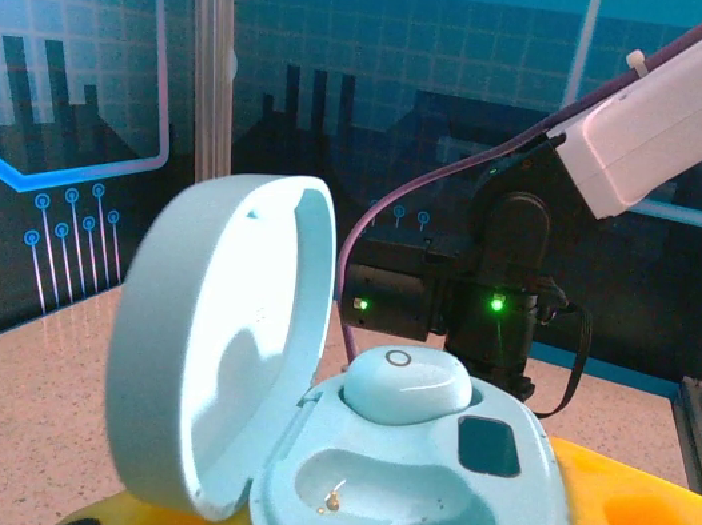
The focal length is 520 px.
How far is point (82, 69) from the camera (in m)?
0.587
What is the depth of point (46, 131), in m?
0.567
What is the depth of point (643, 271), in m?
0.647
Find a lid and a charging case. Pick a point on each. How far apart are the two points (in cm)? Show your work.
Lid: at (224, 311), depth ≈ 8.8 cm
Charging case: at (447, 507), depth ≈ 7.2 cm
Difference in the image plane ≈ 4.5 cm
Depth difference = 8.8 - 7.2 = 1.6 cm
Total distance = sqrt(difference in the image plane^2 + depth difference^2) = sqrt(4.5^2 + 1.6^2) = 4.8 cm
